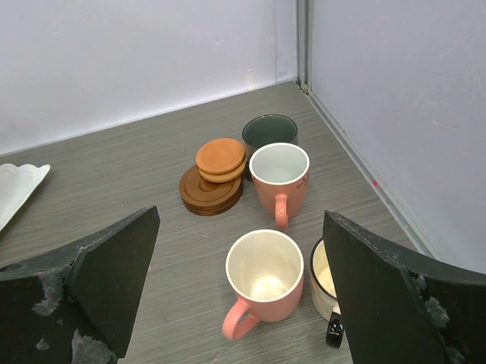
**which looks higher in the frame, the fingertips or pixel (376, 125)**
Pixel (376, 125) is higher in the frame.

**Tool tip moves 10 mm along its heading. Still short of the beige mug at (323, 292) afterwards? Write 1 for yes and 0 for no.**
1

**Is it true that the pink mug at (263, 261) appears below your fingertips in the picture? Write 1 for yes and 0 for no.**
1.

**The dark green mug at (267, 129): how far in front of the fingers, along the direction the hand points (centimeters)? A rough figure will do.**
32 cm forward.

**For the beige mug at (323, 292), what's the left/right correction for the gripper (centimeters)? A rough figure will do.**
9 cm right, roughly.

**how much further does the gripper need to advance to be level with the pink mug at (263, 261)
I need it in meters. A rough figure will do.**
About 0.08 m along the axis.

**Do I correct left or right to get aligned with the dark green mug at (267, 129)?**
The answer is right.

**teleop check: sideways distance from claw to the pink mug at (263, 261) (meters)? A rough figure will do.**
Estimate: 0.03 m right.

